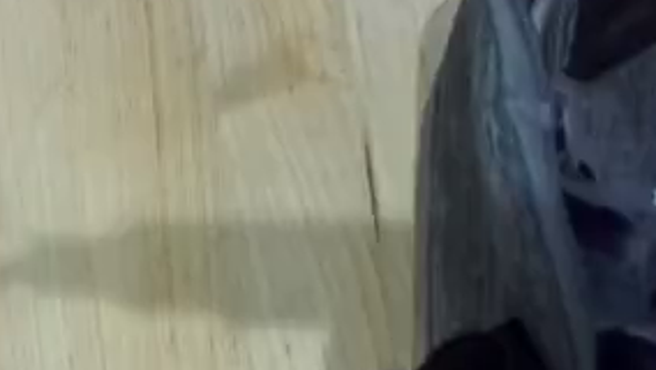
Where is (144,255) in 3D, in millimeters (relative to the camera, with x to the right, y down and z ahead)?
(-59, 23, 270)

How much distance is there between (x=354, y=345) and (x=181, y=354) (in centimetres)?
5.5

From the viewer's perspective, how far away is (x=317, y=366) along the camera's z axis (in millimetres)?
261

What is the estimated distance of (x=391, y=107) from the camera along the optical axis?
27.5 cm

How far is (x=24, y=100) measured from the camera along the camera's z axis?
28.0cm

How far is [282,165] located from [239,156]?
0.57 inches

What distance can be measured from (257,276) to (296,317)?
1.8 cm

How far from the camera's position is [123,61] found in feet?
0.923

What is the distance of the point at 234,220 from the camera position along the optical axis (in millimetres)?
271

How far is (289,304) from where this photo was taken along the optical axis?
10.44 inches

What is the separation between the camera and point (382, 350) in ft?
0.857

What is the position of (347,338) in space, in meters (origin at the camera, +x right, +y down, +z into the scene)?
(0.006, 0.049, 0.262)

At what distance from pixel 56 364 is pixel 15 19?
113 mm

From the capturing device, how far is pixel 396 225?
0.268 metres

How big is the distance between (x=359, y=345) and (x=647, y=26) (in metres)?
0.125

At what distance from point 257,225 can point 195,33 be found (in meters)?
0.066

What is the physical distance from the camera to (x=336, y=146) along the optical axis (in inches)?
10.77

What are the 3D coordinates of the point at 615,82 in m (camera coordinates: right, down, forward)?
(0.076, -0.027, 0.224)
